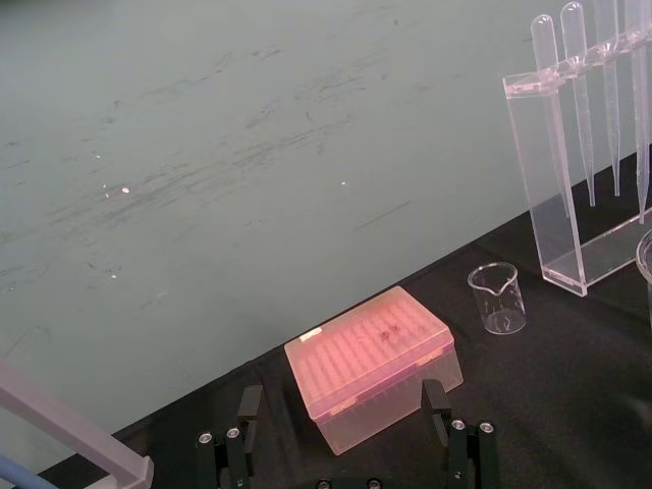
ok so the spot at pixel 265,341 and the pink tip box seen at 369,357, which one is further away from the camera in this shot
spot at pixel 265,341

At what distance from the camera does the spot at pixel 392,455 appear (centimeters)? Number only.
28.2

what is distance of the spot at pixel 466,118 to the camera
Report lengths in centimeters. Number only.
70.0

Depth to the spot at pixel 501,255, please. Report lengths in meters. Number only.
0.439

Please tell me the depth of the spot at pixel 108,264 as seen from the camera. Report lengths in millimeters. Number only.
594

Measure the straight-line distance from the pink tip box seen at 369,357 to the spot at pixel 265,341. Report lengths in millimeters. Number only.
438

